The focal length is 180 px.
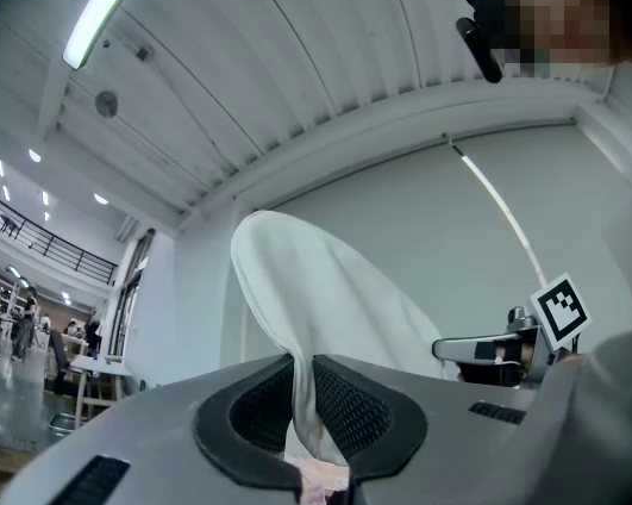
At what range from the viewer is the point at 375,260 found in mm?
928

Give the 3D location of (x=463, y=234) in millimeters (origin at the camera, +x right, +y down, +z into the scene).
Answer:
(745, -103, 782)

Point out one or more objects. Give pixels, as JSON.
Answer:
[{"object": "cushion", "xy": [321, 309]}]

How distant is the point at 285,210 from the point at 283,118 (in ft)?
2.35

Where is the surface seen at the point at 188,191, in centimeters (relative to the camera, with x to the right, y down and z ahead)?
(-131.0, -66.6, 157.5)

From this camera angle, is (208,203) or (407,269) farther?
(208,203)

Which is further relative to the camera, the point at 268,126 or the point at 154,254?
the point at 154,254

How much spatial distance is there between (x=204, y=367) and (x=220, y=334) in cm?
25.7

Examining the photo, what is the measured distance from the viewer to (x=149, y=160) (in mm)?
1167

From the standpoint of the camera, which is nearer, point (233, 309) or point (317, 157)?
point (233, 309)

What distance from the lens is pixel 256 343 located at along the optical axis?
99.5 cm

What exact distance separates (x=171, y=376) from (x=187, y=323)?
0.45 m

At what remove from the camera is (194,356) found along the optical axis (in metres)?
0.91

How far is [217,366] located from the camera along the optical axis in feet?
2.65

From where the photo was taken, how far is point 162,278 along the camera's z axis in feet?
5.21

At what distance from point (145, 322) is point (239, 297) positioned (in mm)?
1474

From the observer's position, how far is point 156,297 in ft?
4.91

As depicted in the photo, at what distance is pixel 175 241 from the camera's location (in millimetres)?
1815
